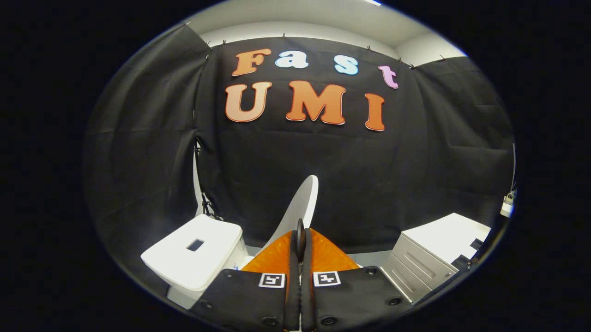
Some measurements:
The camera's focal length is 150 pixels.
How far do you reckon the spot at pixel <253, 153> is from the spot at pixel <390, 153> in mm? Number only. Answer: 1058
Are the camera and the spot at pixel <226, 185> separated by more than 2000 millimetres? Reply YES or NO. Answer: NO.
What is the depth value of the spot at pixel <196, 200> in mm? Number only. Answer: 1180
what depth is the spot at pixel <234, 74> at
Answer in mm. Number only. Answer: 892
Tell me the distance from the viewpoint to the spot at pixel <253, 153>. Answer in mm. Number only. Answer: 1071
